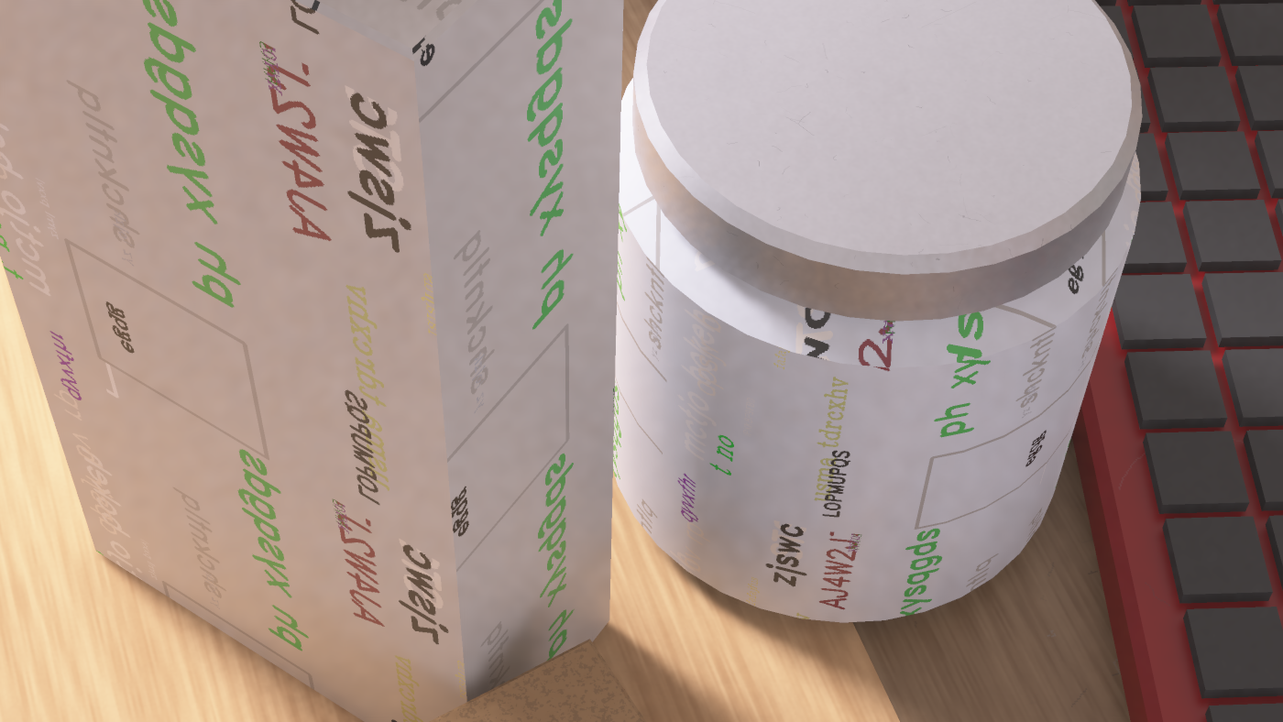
Tell me if the jar @ (863, 286) is farther away than the spot at pixel (438, 102).
Answer: Yes.
Are the camera and the spot at pixel (816, 322) less than 40 centimeters apart?
Answer: Yes.
From this vantage point, how far off is the spot at pixel (1239, 83)?
Answer: It's about 46.5 centimeters away.
Pick the nearer of the spot at pixel (463, 556) and the spot at pixel (327, 233).
Answer: the spot at pixel (327, 233)
Camera-to-spot at pixel (377, 683) range?
Answer: Roughly 36.7 centimeters.
